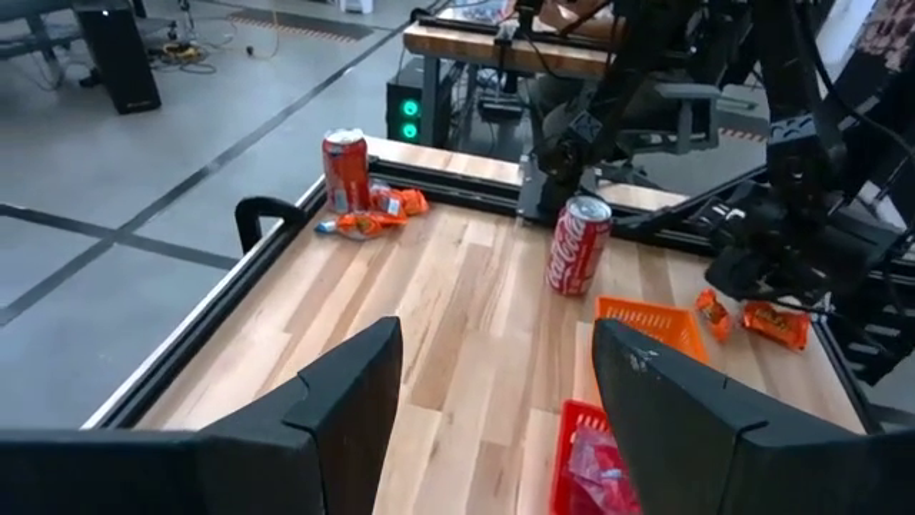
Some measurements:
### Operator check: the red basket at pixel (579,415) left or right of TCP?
From what I can see, right.

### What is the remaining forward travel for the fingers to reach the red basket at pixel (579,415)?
26.2 cm from the fingertips.

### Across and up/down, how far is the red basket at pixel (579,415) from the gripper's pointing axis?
The gripper should go 10.1 cm right and 22.8 cm down.

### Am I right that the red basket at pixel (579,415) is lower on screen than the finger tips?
Yes.

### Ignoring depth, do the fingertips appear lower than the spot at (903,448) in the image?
No.

